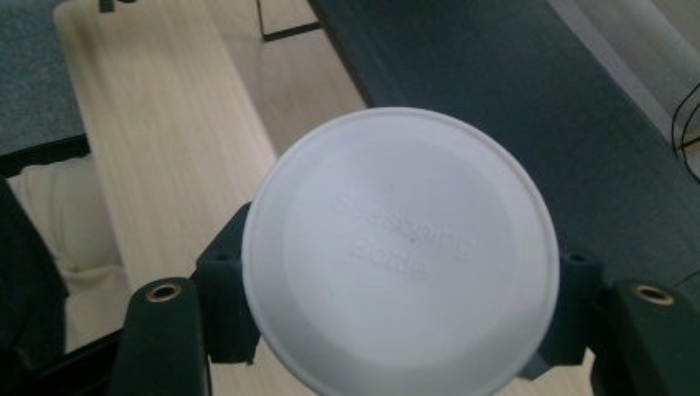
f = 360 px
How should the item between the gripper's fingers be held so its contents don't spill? Keep it upright and steady
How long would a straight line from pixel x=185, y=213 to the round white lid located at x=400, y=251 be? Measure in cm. 45.3 centimeters.
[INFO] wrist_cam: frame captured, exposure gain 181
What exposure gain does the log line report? 181
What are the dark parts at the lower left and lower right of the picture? The gripper's fingers
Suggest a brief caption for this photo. Robot's-eye view over a workspace
